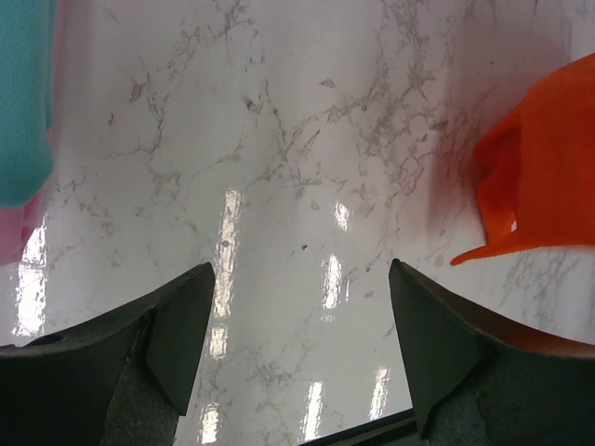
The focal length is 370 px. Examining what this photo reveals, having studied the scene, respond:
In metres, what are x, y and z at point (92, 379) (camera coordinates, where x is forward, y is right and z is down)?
(0.065, -0.038, 0.028)

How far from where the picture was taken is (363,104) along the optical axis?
28.9 centimetres

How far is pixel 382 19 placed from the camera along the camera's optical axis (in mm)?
282

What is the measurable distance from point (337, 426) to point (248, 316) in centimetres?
16.2

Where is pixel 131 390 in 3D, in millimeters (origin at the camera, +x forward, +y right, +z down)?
(80, -38, 37)

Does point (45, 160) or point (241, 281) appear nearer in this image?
point (45, 160)

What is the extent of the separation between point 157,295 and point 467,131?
13.43 inches

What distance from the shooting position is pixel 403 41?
0.297 m

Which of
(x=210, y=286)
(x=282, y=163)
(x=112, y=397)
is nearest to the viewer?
(x=112, y=397)

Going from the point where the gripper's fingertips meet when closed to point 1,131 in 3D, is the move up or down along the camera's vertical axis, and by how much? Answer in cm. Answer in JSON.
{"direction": "up", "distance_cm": 4.6}

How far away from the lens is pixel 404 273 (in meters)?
0.127

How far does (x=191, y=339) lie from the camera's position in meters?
0.121

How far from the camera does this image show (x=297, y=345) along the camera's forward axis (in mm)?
302

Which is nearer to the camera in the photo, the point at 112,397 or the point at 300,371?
the point at 112,397

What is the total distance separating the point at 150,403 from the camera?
0.292ft

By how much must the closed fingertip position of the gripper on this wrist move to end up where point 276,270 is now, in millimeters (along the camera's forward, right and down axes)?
(129, -18, 17)

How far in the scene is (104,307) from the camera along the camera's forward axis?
0.222 metres

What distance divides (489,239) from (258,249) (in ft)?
0.912

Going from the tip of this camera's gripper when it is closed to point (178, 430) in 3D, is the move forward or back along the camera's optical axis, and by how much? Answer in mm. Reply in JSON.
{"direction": "back", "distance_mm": 40}

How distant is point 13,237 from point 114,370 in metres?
0.107

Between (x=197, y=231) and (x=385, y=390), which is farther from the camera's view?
(x=385, y=390)

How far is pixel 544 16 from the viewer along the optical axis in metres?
0.383

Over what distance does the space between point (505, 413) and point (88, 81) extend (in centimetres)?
23.0

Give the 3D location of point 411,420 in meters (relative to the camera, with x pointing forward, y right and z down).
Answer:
(0.404, 0.121, 0.219)

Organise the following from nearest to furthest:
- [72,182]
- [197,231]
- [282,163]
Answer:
[72,182]
[197,231]
[282,163]

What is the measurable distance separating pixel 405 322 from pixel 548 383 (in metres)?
0.075

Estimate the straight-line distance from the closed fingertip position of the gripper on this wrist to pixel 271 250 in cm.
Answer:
12.5
